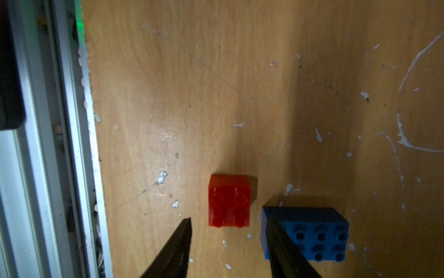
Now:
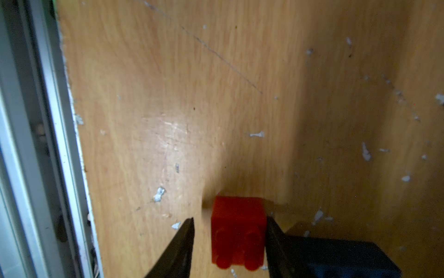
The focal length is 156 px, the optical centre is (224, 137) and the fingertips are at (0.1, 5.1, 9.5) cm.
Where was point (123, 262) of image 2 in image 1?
[129, 241]
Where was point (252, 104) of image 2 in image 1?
[234, 102]
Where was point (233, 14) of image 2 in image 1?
[217, 38]
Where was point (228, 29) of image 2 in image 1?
[214, 48]
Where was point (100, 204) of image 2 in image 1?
[111, 189]
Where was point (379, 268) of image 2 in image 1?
[334, 222]
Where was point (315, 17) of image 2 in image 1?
[274, 41]
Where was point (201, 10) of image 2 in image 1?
[194, 35]
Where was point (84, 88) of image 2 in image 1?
[103, 93]
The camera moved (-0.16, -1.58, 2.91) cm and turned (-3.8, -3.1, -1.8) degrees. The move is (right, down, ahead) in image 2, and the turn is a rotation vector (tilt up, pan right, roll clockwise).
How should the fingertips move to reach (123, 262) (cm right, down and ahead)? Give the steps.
Same point in image 1: (129, 241)
Lens distortion: small
Corrected for the turn = (129, 241) rotated by (3.8, 3.1, 1.8) degrees = (141, 221)
Shift in y = 221 - 262 = -41 px
Pixels from centre = 221 - 137 = 84 px
Depth = (focal length · move down - pixels from centre · move ahead) / shift = (156 · (-1.58) - 84 · 2.91) / (-41) = (-246.48 - 244.44) / (-41) = -490.92 / (-41) = 12.0 cm
Right of the camera ≈ -7.8 cm
Down from the camera ≈ 9.0 cm
Offset = (right, down, depth) - fingertips = (-7.8, 9.0, 12.0) - (0.1, 5.1, 9.5) = (-7.9, 3.9, 2.5) cm
Would the fingertips close on that exact spot? no
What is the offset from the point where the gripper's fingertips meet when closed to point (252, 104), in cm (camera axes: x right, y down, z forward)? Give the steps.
Same point in image 1: (234, 102)
Lens distortion: small
Corrected for the turn = (234, 102) rotated by (3.8, 3.1, 1.8) degrees = (244, 91)
Shift in y = 91 - 104 = -13 px
Pixels from centre = 91 - 137 = -46 px
Depth = (focal length · move down - pixels from centre · move ahead) / shift = (156 · (-1.58) - (-46) · 2.91) / (-13) = (-246.48 - (-133.86)) / (-13) = -112.62 / (-13) = 8.7 cm
Right of the camera = (x - centre x) · depth / focal length = (252 - 224) · 8.7 / 156 = 1.6 cm
Down from the camera = (y - centre y) · depth / focal length = (104 - 137) · 8.7 / 156 = -1.8 cm
Offset = (right, down, depth) - fingertips = (1.6, -1.8, 8.7) - (0.1, 5.1, 9.5) = (1.5, -6.9, -0.8) cm
Would the fingertips close on that exact spot? no
